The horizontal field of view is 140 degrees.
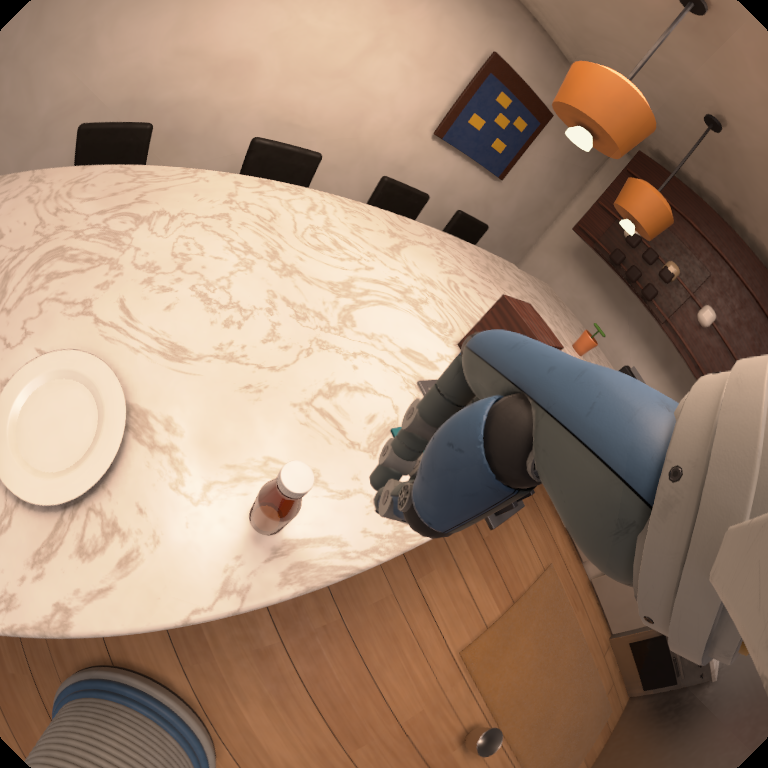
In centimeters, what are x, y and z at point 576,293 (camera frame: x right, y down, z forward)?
(204.8, -96.3, 282.0)

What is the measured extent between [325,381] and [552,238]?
3497 mm

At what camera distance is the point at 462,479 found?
120mm

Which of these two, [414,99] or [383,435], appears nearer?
[383,435]

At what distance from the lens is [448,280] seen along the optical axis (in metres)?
1.26

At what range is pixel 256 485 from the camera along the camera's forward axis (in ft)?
1.37

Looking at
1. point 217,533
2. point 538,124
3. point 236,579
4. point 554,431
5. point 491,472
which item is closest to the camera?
point 554,431

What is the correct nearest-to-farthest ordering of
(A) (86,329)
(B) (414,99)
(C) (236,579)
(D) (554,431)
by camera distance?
(D) (554,431), (C) (236,579), (A) (86,329), (B) (414,99)

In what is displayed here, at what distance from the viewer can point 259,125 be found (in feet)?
4.08

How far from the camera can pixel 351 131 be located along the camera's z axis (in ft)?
4.90

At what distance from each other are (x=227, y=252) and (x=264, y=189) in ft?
1.77

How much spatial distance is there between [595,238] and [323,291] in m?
2.55

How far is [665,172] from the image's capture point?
1.42 m

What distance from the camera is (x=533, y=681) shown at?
1.12 metres

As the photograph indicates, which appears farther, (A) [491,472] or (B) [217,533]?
(B) [217,533]

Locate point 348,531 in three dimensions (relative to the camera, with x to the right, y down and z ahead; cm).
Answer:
(-5.4, 22.6, 44.5)

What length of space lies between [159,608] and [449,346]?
2.982 ft

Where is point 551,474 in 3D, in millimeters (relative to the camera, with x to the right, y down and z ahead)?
(52, 28, 85)

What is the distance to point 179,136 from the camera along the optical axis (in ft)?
3.50

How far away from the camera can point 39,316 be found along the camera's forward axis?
0.32 metres

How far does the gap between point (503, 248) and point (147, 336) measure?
3394 mm

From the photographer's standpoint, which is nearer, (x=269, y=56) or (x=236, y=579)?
(x=236, y=579)

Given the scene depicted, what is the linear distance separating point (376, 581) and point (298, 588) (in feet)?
3.54
